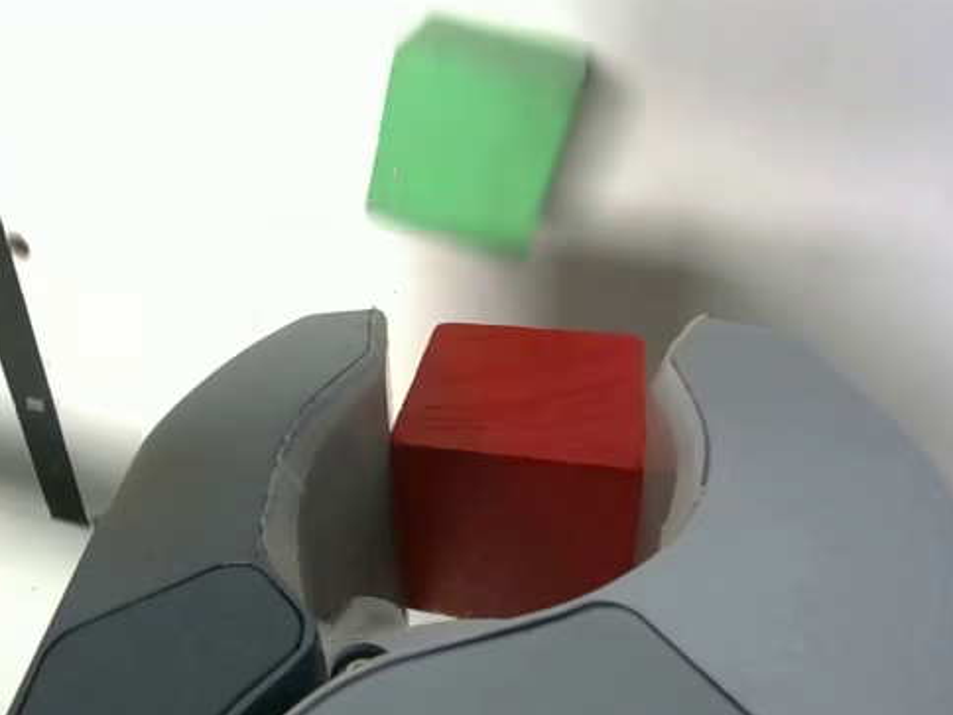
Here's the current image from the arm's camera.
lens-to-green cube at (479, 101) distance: 16.2 cm
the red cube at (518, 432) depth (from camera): 11.8 cm
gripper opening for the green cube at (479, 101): 3.9 cm
